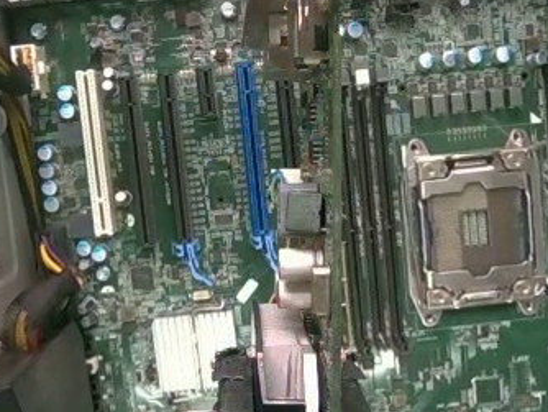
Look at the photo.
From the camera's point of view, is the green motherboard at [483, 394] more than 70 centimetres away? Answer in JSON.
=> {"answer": false}
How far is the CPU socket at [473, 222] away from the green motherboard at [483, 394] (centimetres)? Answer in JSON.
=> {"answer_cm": 9.8}
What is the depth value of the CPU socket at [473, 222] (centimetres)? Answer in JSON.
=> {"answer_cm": 35.4}
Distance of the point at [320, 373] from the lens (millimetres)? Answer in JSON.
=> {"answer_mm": 129}
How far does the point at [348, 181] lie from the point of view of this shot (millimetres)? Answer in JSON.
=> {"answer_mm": 349}
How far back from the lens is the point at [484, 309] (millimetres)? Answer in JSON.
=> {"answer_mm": 362}
